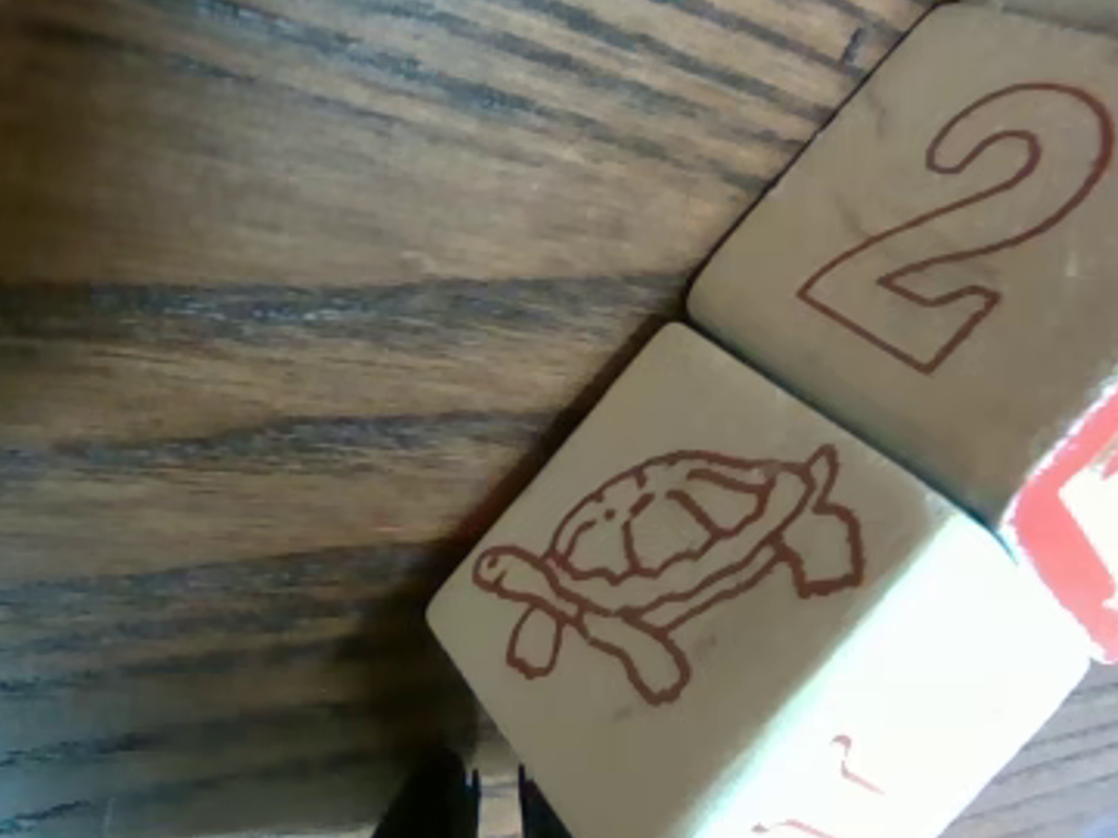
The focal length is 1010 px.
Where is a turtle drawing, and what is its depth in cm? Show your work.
Location: (706, 516)
Endpoints: (510, 664), (833, 478)
Size in the image = √((833 − 510)² + (664 − 478)²) = 373 px
Actual size ≈ 2.6 cm
Distance = focal length × actual size / size in the image = 1010 × 2.6 / 373 = 7.0 cm
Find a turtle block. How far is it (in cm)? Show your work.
Location: (768, 653)
Endpoints: (576, 836), (902, 470)
Size in the image = √((902 − 576)² + (836 − 470)²) = 490 px
Actual size ≈ 3.1 cm
Distance = focal length × actual size / size in the image = 1010 × 3.1 / 490 = 6.4 cm
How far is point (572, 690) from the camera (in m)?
0.068
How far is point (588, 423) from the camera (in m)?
0.078
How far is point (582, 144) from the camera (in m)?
0.067
